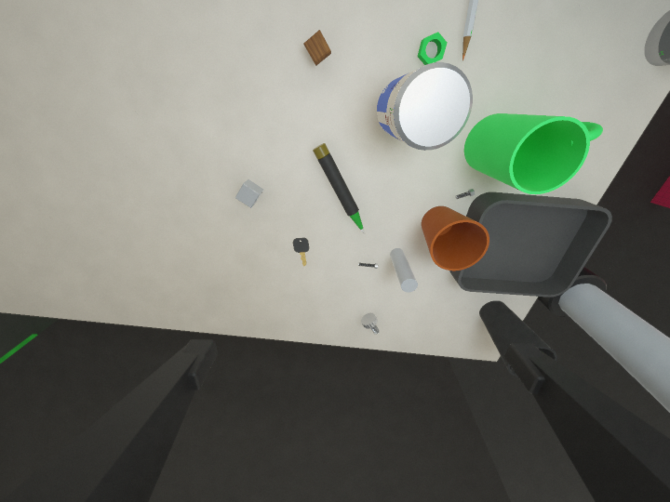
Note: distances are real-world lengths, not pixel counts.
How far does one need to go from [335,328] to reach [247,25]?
466 mm

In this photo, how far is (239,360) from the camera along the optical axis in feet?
2.208

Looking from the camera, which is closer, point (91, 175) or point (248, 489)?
point (91, 175)

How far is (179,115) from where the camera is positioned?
334 millimetres

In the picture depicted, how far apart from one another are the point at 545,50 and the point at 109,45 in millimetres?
496

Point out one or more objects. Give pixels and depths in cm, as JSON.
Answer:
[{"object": "cube", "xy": [249, 193], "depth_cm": 35.7}, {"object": "cylinder", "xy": [403, 270], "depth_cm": 36.6}, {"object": "key", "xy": [301, 248], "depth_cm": 42.2}, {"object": "mug", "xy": [536, 154], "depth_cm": 31.2}, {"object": "can", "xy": [426, 106], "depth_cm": 22.0}, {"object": "cup", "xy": [454, 240], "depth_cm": 38.5}]

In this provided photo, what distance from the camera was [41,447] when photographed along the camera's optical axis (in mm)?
469

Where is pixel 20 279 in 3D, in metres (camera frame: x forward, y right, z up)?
(0.460, -0.550, -0.050)

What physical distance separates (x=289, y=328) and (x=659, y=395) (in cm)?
49.8

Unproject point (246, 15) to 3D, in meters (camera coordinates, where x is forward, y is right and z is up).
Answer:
(0.286, -0.097, 0.256)

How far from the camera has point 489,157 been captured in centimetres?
29.1

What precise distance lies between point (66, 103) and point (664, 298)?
2612 mm

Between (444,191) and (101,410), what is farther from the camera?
(101,410)

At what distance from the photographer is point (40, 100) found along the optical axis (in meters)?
0.328

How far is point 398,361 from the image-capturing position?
0.735 metres

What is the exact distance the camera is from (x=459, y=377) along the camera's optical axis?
1.907 meters

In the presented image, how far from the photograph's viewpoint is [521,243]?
1.357 feet

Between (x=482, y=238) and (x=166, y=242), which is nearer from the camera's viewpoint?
(x=482, y=238)
